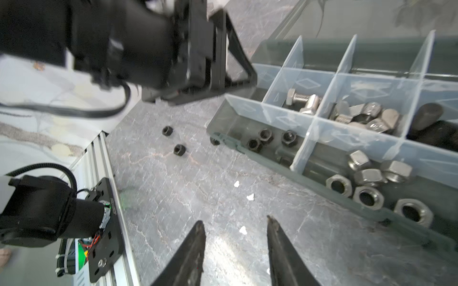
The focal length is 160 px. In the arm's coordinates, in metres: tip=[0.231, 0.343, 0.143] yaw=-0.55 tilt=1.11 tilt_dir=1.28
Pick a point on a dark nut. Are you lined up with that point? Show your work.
Dark nut: pixel (266, 136)
Going straight down, the gripper lands at: (282, 239)
Offset right in the image ≈ -0.001 m
Offset up in the image ≈ 0.133 m
Image right, in the arm's axes = (cos(yaw), sin(yaw)) = (cos(-0.55), sin(-0.55)) = (0.853, -0.523)
Image up, in the arm's axes = (-sin(yaw), cos(yaw)) = (0.523, 0.853)
Move = offset right · image right + offset up · image up = -0.001 · (0.853, -0.523) + 0.133 · (0.523, 0.853) = (0.069, 0.114) m
Goal = tip + move = (0.231, 0.343) + (0.069, 0.114) = (0.300, 0.457) m
Distance to move = √(0.069² + 0.114²) = 0.133 m
Lined up (within 0.02 m)? 0.133 ≥ 0.02, so no
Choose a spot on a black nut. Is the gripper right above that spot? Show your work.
Black nut: pixel (288, 136)
Going straight down, the gripper lands at: (282, 239)
Offset right in the image ≈ 0.033 m
Offset up in the image ≈ 0.122 m
Image right, in the arm's axes = (cos(yaw), sin(yaw)) = (cos(-0.55), sin(-0.55)) = (0.853, -0.523)
Image up, in the arm's axes = (-sin(yaw), cos(yaw)) = (0.523, 0.853)
Move = offset right · image right + offset up · image up = 0.033 · (0.853, -0.523) + 0.122 · (0.523, 0.853) = (0.092, 0.087) m
Goal = tip + move = (0.231, 0.343) + (0.092, 0.087) = (0.323, 0.430) m
Distance to move = √(0.092² + 0.087²) = 0.127 m
Lined up (within 0.02 m)? 0.127 ≥ 0.02, so no
